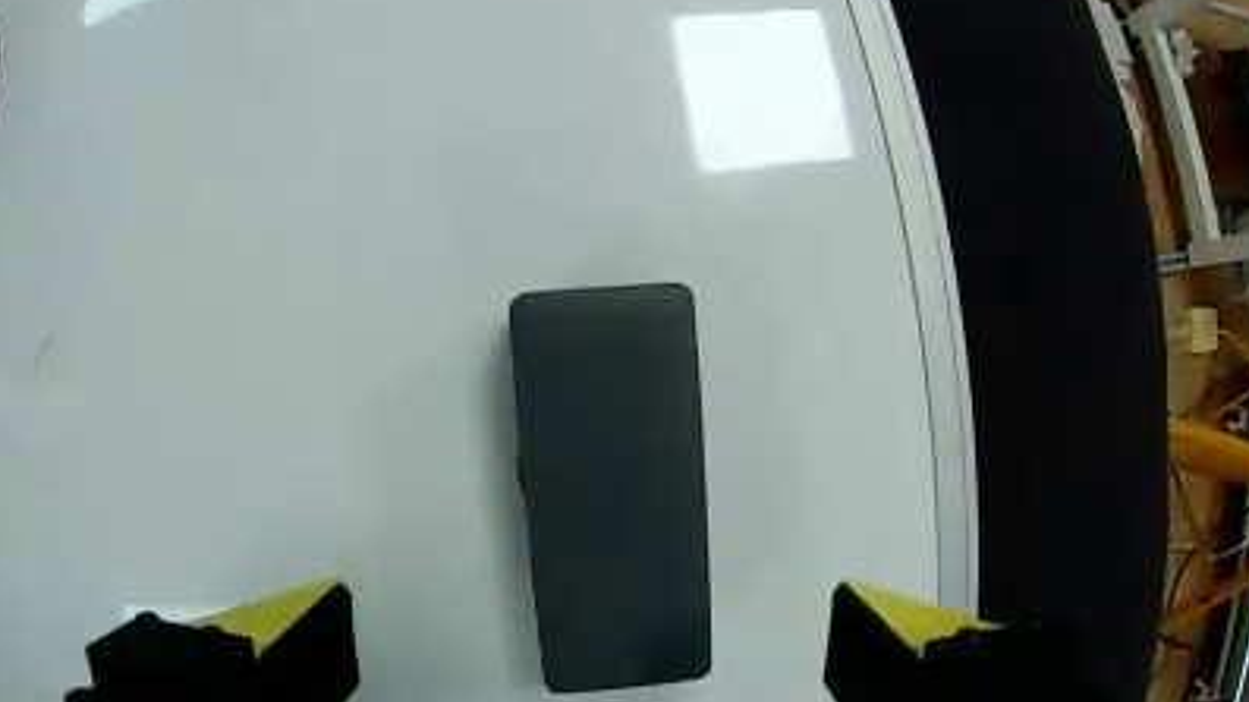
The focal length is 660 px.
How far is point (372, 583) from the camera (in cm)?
20.5
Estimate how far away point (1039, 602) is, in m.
0.202
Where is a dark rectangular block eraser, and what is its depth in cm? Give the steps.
Location: (605, 357)
Opposite edges: (524, 494), (703, 480)
Span in the image = √((703 − 524)² + (494 − 480)²) = 180 px
Real span ≈ 4.5 cm
Distance = focal length × real span / span in the image = 660 × 4.5 / 180 = 16.5 cm
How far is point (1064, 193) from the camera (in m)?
0.203
